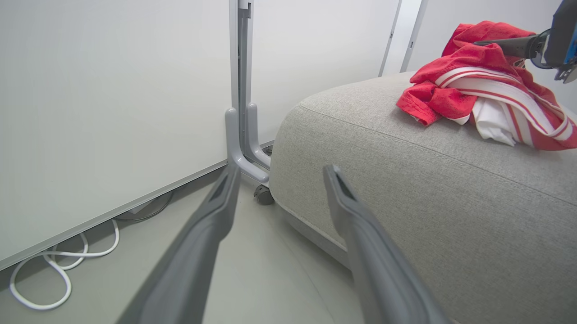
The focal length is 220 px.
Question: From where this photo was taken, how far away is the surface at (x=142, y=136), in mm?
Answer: 457

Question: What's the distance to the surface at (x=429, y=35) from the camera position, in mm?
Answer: 1141

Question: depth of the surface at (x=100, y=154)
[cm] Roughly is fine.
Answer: 41

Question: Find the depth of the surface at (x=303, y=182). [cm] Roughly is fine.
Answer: 40

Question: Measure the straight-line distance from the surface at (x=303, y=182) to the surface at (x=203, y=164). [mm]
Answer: 343

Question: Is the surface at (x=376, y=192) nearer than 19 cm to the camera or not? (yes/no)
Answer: No

